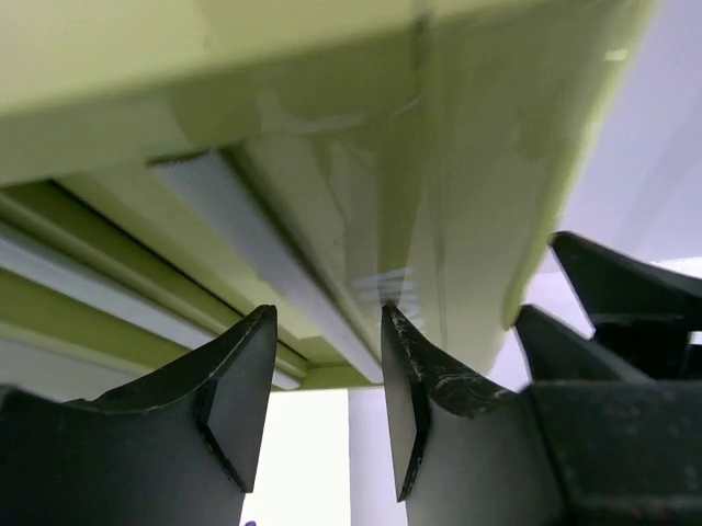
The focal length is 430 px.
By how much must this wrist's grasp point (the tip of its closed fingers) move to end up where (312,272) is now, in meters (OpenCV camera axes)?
(-0.004, -0.015, -0.024)

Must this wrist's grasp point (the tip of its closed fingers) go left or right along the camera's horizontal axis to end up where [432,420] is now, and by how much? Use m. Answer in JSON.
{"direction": "right", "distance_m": 0.020}

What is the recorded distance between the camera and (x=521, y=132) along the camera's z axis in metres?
0.076

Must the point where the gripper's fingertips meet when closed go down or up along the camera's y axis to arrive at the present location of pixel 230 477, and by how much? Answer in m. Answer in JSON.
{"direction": "down", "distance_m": 0.031}

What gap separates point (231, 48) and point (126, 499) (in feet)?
0.209

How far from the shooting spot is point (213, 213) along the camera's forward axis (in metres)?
0.096

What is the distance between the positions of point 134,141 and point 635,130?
2.039ft

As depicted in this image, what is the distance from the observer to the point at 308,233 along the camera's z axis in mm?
106

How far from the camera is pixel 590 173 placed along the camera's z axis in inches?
23.42

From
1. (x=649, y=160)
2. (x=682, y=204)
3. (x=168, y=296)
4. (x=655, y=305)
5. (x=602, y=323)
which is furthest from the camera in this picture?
(x=682, y=204)

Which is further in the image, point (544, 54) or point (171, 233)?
point (171, 233)

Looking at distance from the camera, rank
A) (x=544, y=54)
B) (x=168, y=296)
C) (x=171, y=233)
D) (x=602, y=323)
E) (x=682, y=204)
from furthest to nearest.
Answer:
(x=682, y=204) → (x=602, y=323) → (x=168, y=296) → (x=171, y=233) → (x=544, y=54)

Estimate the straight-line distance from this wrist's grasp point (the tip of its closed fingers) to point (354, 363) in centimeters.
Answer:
8.5

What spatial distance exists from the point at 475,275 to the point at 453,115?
0.067m

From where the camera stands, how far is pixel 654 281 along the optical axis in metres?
0.229

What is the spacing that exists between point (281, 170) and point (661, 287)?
0.235 metres

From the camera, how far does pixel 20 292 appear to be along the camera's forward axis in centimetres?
16.5

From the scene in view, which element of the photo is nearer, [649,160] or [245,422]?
[245,422]

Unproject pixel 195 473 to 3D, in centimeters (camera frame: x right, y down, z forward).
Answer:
(-2.5, 3.6, 7.4)

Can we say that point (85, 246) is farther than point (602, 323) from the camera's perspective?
No

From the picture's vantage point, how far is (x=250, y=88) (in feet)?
0.212

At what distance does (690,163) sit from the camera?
58.1 centimetres

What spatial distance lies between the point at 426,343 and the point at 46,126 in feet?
0.289

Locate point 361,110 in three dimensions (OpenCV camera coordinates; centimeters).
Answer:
(0.3, -2.6, 7.0)

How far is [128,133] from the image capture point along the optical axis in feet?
0.234

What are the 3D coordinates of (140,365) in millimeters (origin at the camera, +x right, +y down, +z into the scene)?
(-110, 54, 234)

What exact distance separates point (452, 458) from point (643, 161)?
67.0cm
